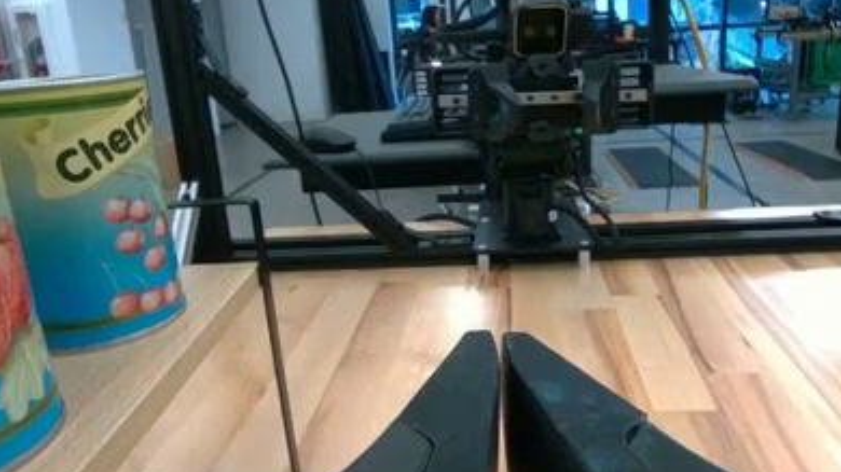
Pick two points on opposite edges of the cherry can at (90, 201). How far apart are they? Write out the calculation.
Physical span ~ 9.7 cm
Edges: (62, 80), (123, 338)
Span in the image = sqrt((123 - 62)**2 + (338 - 80)**2) = 265 px
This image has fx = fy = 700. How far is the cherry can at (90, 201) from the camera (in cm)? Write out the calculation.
Depth = focal length * physical span / span in the image = 700 * 9.7 / 265 = 25.6 cm
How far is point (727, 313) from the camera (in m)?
0.602
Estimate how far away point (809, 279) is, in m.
0.663
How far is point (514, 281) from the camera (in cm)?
70.7
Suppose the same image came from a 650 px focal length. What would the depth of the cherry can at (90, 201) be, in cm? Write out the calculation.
Depth = focal length * physical span / span in the image = 650 * 9.7 / 265 = 23.8 cm
